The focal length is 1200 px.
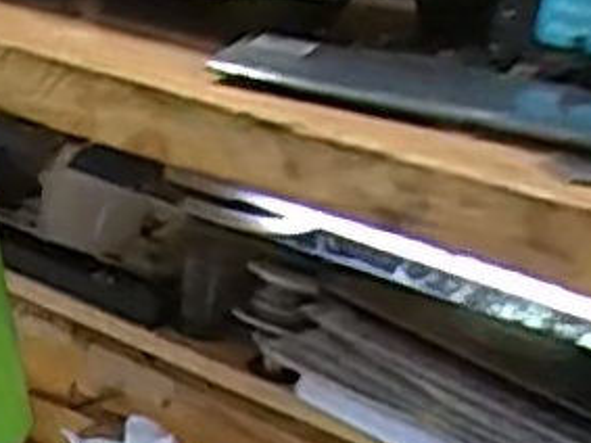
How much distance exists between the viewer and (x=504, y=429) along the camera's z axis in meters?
0.531

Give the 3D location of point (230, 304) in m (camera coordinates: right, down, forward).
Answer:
(-0.035, 0.044, 0.648)

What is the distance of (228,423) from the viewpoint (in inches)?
27.28

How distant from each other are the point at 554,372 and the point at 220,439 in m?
0.225

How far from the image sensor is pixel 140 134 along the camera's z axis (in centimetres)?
28.6

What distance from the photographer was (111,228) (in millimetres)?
694

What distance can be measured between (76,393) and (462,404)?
0.246 metres

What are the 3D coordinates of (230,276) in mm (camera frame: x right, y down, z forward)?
(-35, 29, 641)

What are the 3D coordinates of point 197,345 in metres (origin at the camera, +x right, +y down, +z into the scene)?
(-0.052, 0.065, 0.635)

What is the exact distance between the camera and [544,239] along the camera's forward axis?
0.245 metres

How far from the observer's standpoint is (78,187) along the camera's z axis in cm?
68.1

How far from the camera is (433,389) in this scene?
55.3 centimetres

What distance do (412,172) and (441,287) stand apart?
7.3cm

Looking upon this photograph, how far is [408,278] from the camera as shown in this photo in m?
0.329

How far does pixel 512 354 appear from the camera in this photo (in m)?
0.547
